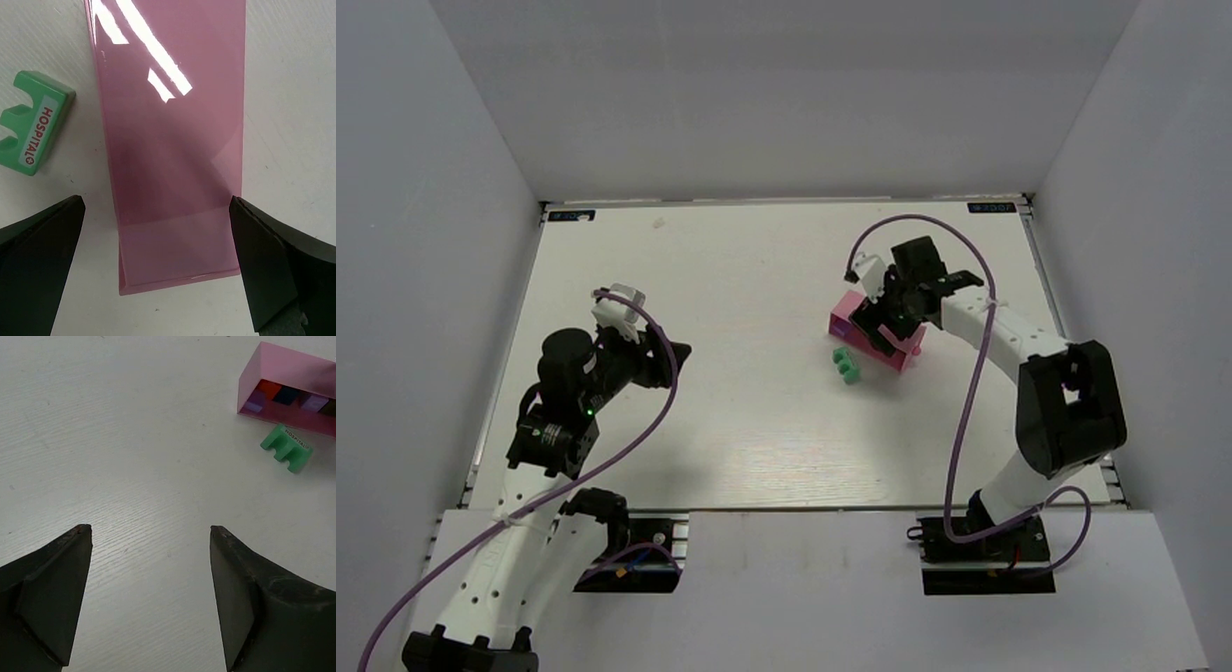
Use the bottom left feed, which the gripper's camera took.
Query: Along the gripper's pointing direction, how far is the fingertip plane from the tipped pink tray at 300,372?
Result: 31.2cm.
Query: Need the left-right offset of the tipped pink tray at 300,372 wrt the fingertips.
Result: Right: 18.6cm.
